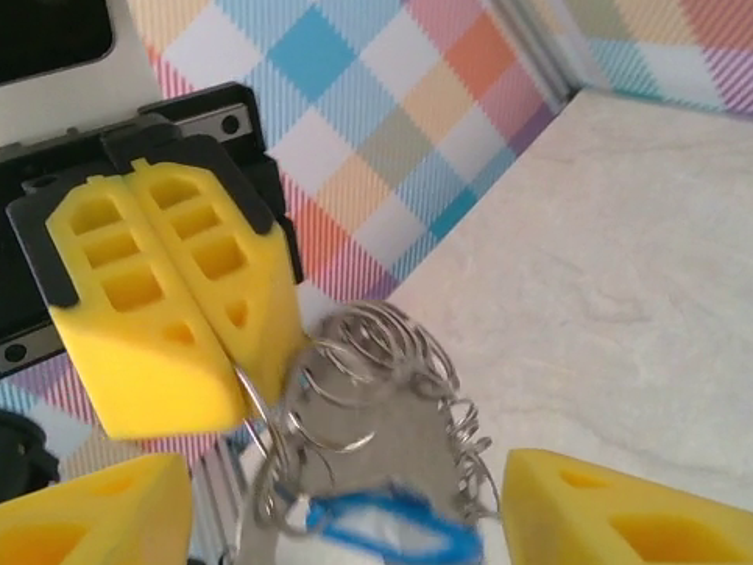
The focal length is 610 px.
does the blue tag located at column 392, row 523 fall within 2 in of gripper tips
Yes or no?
yes

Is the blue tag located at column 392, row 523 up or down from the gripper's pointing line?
down

